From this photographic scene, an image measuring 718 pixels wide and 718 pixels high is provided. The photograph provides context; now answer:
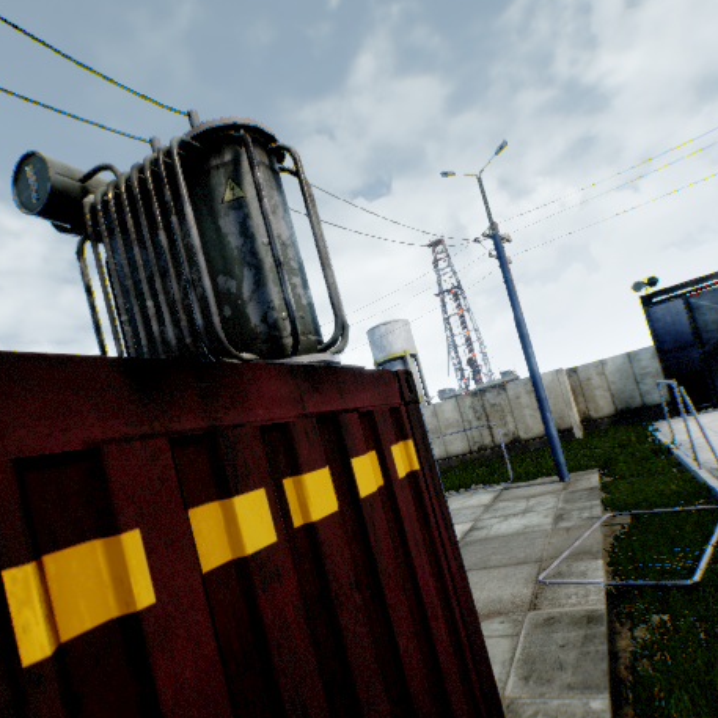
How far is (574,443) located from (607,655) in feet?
55.9

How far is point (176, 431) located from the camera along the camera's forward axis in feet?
4.00

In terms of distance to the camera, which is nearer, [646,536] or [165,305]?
[165,305]

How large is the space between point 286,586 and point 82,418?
0.75 metres

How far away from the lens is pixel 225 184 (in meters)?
5.88

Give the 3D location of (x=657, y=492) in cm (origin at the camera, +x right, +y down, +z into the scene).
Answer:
(639, 291, 1070)

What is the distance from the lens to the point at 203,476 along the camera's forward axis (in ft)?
4.21

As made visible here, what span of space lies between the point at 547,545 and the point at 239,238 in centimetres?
738

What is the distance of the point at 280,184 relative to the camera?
6.34 meters

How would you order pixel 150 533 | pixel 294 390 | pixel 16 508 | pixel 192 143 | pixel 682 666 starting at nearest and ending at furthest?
pixel 16 508 < pixel 150 533 < pixel 294 390 < pixel 682 666 < pixel 192 143

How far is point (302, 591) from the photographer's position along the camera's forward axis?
4.88 feet

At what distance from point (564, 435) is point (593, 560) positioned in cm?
1699

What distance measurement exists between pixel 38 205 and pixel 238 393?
6877 millimetres

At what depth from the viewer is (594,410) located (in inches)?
1025

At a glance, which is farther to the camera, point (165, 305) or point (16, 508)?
point (165, 305)

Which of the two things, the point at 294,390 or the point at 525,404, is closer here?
the point at 294,390

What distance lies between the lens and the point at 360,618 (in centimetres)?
168

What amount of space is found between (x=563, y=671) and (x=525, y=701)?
1.96ft

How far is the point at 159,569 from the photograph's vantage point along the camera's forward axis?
3.41ft

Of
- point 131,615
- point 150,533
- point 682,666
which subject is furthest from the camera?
point 682,666

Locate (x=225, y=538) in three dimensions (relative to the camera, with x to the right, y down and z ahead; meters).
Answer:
(-0.36, 0.48, 1.28)

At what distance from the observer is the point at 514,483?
1754 cm

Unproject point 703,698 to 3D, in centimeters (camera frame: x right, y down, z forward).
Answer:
(273, 271, 378)
